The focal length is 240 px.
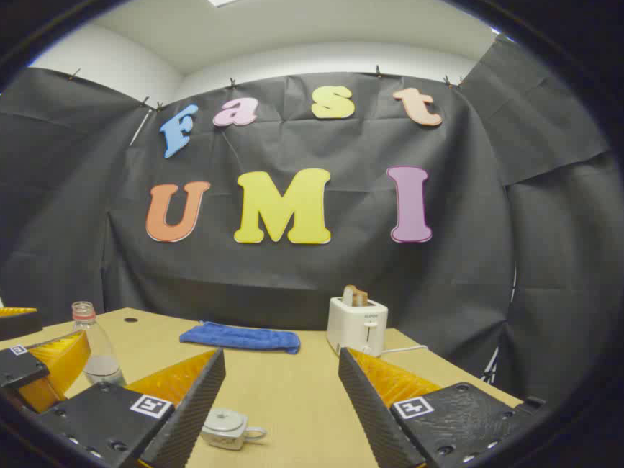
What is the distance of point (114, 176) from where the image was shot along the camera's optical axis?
34.84 inches

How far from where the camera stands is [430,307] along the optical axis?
28.09 inches

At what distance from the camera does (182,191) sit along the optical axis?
0.894 metres

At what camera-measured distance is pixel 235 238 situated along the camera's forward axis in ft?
2.685

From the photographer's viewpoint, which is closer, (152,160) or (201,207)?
(201,207)

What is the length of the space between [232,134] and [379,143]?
0.651m

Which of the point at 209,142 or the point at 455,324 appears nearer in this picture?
the point at 455,324

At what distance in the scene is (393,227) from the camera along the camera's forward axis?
75.8 cm

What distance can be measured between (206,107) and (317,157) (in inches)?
30.57

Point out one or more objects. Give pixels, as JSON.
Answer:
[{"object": "small pale teapot", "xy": [227, 428]}, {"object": "bottle", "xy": [95, 345]}]

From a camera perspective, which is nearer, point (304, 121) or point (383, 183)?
point (383, 183)

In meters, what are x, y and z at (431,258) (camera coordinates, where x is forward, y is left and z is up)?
(0.731, -0.425, -0.088)

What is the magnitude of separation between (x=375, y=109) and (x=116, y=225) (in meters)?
1.379

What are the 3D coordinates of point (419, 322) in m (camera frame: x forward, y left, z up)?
(0.719, -0.403, -0.352)

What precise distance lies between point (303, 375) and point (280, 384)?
0.220 ft

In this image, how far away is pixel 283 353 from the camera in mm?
556

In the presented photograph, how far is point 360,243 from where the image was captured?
0.766 meters

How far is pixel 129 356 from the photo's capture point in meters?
0.356
